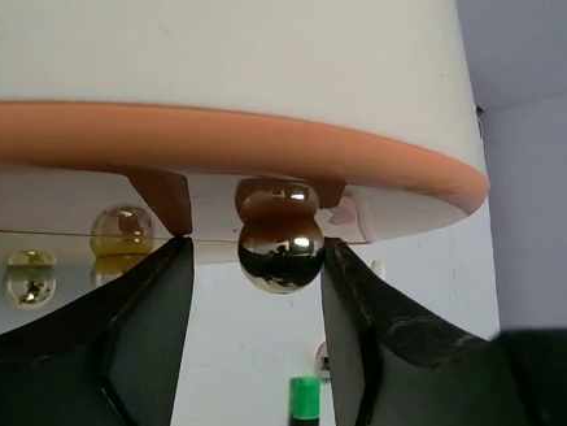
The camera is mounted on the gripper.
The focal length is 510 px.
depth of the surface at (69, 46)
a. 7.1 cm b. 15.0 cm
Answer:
a
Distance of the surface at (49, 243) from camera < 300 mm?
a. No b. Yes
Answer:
b
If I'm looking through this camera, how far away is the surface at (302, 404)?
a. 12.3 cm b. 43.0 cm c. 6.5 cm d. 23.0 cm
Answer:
b
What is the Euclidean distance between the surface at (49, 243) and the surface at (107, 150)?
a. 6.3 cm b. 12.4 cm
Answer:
b
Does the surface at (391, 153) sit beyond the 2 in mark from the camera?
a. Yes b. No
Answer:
a
